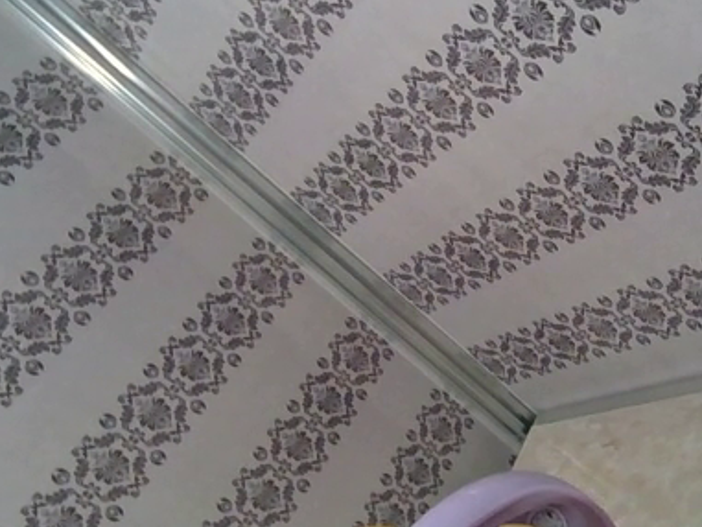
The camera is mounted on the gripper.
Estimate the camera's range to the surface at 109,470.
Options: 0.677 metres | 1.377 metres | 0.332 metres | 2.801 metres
0.677 metres
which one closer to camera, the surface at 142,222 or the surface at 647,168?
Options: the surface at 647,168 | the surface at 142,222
the surface at 647,168
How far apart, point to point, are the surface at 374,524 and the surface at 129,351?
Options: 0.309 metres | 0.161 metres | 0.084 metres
0.309 metres
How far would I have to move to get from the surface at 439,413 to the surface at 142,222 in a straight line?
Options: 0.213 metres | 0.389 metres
0.389 metres
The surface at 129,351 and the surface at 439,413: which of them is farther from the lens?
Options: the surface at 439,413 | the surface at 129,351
the surface at 439,413
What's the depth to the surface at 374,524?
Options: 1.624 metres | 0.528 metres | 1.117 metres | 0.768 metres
0.768 metres
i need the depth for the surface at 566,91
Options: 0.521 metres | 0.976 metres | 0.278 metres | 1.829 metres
0.521 metres
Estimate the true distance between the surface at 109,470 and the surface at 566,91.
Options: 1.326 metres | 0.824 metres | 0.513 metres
0.513 metres
